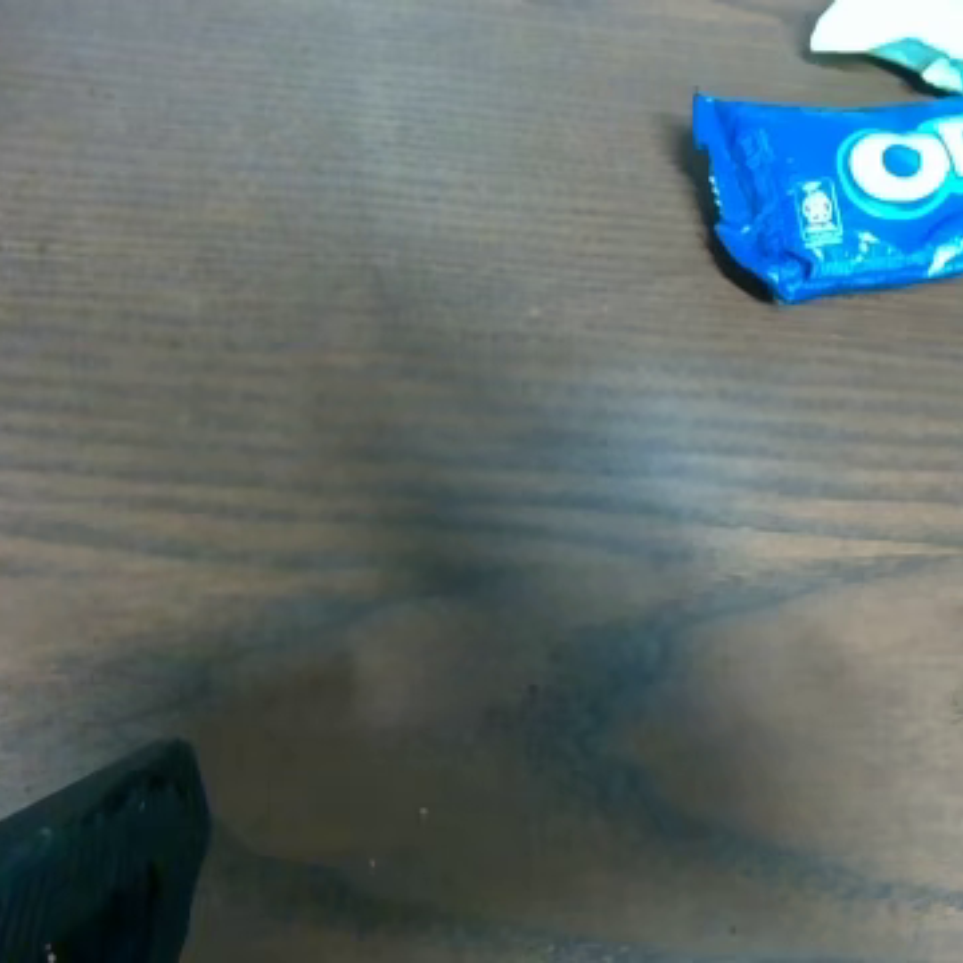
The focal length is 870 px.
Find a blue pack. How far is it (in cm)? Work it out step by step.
Location: (884, 196)
Edges: (910, 105), (910, 282)
Span in pixels = 282 − 105 = 177 px
Physical span ≈ 4.8 cm
Distance = focal length × physical span ÷ span in pixels = 870 × 4.8 ÷ 177 = 23.6 cm
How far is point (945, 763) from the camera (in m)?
0.184
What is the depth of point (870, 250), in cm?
21.6
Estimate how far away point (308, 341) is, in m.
0.199
